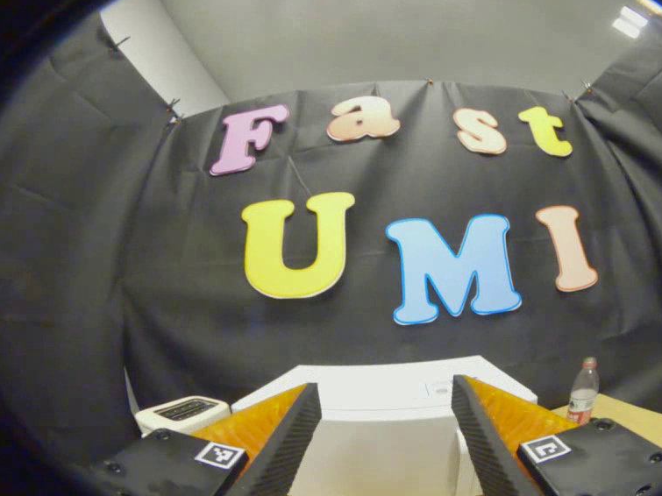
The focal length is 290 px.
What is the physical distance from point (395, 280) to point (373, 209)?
24.7 centimetres

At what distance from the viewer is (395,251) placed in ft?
2.506

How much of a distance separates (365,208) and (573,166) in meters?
0.866

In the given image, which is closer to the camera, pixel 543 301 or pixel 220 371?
pixel 543 301

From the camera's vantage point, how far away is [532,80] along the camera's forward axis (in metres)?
1.543

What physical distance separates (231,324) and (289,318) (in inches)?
7.28

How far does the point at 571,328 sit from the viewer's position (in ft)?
1.879

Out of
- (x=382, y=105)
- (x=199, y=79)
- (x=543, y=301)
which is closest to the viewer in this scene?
(x=543, y=301)

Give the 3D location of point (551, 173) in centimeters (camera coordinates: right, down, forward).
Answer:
(78.5, -32.3, 75.3)

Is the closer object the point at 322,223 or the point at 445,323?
the point at 445,323

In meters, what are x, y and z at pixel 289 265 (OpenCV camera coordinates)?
(-0.120, 0.058, 0.800)

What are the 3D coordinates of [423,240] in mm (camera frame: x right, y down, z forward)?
(258, -25, 760)

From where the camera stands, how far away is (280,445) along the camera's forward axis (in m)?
0.083

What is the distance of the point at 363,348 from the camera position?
695 millimetres

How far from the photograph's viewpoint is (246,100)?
1.130 m

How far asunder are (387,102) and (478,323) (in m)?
0.964

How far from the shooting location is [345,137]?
924mm

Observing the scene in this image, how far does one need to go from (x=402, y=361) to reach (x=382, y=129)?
86.0cm

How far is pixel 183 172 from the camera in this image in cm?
99.4

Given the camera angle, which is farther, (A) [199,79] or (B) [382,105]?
(A) [199,79]

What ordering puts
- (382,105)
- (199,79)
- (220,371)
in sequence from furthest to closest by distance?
1. (199,79)
2. (382,105)
3. (220,371)

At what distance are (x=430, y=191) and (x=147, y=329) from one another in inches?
42.32

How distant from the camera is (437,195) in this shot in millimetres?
794
